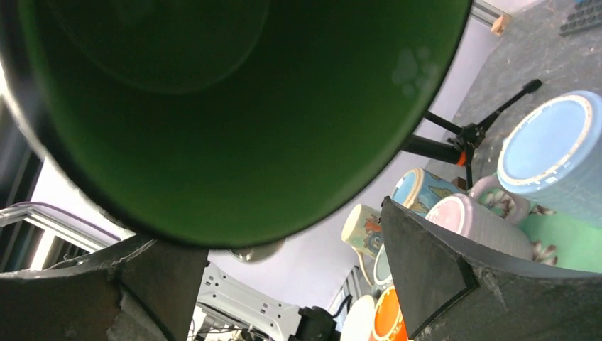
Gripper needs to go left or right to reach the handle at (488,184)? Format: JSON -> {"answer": "right"}
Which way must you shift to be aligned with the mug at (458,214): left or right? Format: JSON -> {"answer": "right"}
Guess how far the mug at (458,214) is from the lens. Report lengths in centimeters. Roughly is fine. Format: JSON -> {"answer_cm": 34}
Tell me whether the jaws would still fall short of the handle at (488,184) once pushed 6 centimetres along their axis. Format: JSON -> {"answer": true}
